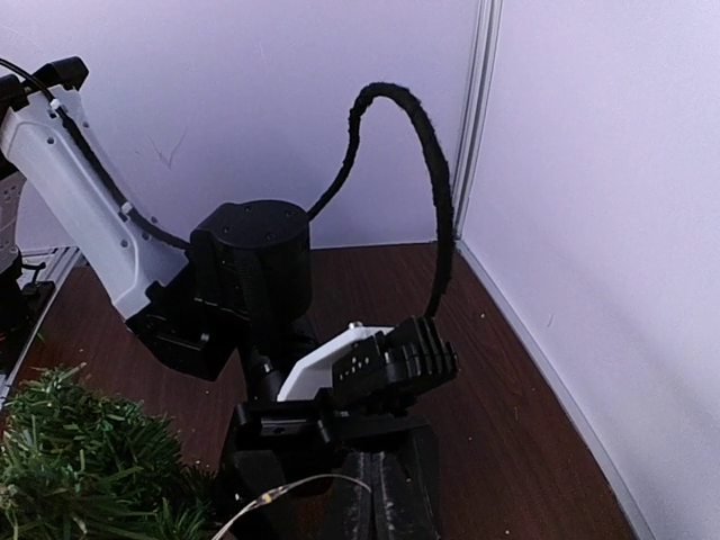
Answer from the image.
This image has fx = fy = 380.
> How far does the surface at <531, 350> lie from the point of view of this shot?
489 mm, roughly.
> How much farther than the surface at <464, 397> is the surface at <521, 68> from the camera?
Around 69 mm deeper.
> What's the z-distance of the surface at <440, 353> from the camera?
The depth is 136 mm.
> distance from camera to the surface at <268, 16>?
Around 467 mm.
> what is distance of the surface at <79, 219> to the camera
I'd estimate 211 mm.
> For this image, determine the depth of the surface at <306, 411>.
It's about 175 mm away.
> Estimate, in the real 3D scene, the distance from the surface at <268, 16> to the surface at <464, 397>.
~582 mm
